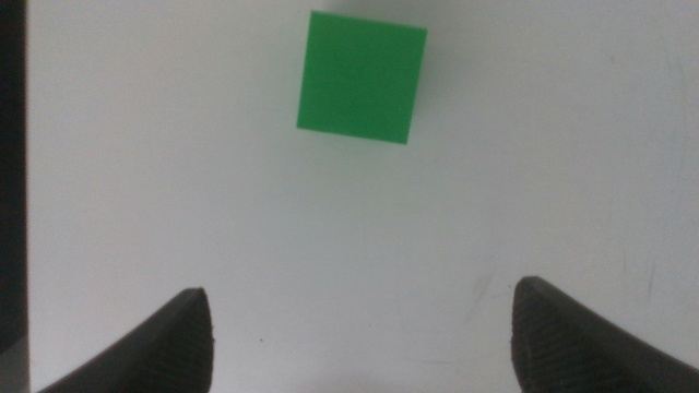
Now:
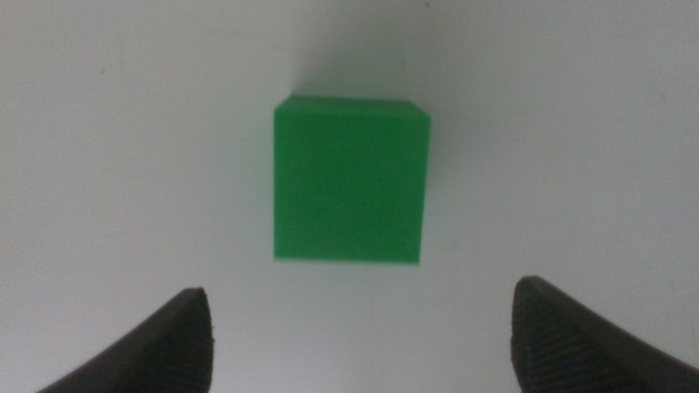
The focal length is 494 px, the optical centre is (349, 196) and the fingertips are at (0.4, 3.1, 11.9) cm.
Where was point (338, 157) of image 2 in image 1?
[354, 53]
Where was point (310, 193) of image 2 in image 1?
[330, 79]
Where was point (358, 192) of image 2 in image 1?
[366, 82]
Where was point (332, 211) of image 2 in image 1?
[345, 95]
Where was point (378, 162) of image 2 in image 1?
[383, 59]
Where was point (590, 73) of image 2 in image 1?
[554, 31]
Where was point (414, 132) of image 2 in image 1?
[411, 37]
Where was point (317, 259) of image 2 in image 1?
[329, 132]
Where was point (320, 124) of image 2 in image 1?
[343, 25]
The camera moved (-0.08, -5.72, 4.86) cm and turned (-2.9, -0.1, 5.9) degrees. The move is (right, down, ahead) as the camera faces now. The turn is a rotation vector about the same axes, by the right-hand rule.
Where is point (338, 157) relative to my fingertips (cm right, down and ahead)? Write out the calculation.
Match in image 1: (354, 53)
Lens distortion: small
Without the rotation = (354, 53) rotated by (2.9, 0.1, -5.9) degrees = (339, 26)
Disparity in y = 26 - 157 = -131 px
Pixels from centre = 26 - 196 = -170 px
Depth = (focal length × move down - pixels from centre × move ahead) / disparity = (494 × (-5.72) - (-170) × 4.86) / (-131) = (-2825.68 - (-826.2)) / (-131) = -1999.48 / (-131) = 15.3 cm
Right of the camera = (x - centre x) × depth / focal length = (338 - 349) × 15.3 / 494 = -0.3 cm
Down from the camera = (y - centre y) × depth / focal length = (157 - 196) × 15.3 / 494 = -1.2 cm
Offset = (right, down, depth) - fingertips = (-0.3, -1.2, 15.3) - (0.4, 3.1, 11.9) = (-0.7, -4.3, 3.4) cm
Would closing now pinch that exact spot? no
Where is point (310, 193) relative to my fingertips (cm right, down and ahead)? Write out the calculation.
Match in image 1: (330, 79)
Lens distortion: small
Without the rotation = (330, 79) rotated by (2.9, 0.1, -5.9) degrees = (317, 55)
Disparity in y = 55 - 193 = -138 px
Pixels from centre = 55 - 196 = -141 px
Depth = (focal length × move down - pixels from centre × move ahead) / disparity = (494 × (-5.72) - (-141) × 4.86) / (-138) = (-2825.68 - (-685.26)) / (-138) = -2140.42 / (-138) = 15.5 cm
Right of the camera = (x - centre x) × depth / focal length = (310 - 349) × 15.5 / 494 = -1.2 cm
Down from the camera = (y - centre y) × depth / focal length = (193 - 196) × 15.5 / 494 = -0.1 cm
Offset = (right, down, depth) - fingertips = (-1.2, -0.1, 15.5) - (0.4, 3.1, 11.9) = (-1.6, -3.2, 3.6) cm
Would closing now pinch that exact spot? no
